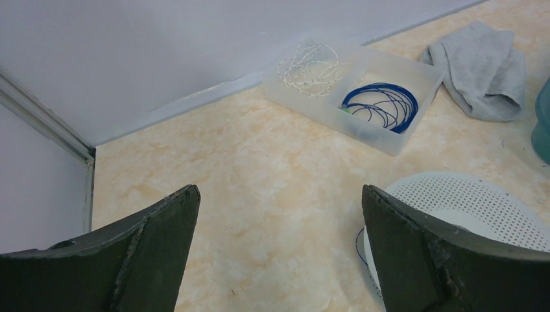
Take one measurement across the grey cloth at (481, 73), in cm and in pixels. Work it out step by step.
Physical span ≈ 14.7 cm
Opposite edges: (452, 98), (513, 48)
Span in the image = √((513 - 452)² + (98 - 48)²) = 79 px
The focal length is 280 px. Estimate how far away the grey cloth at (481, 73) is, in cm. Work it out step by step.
Distance from the camera = focal length · physical span / span in the image = 280 · 14.7 / 79 = 52.1 cm
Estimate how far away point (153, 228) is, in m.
0.096
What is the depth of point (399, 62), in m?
0.531
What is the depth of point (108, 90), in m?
0.549
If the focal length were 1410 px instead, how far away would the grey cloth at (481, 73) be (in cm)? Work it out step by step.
Distance from the camera = focal length · physical span / span in the image = 1410 · 14.7 / 79 = 262.4 cm
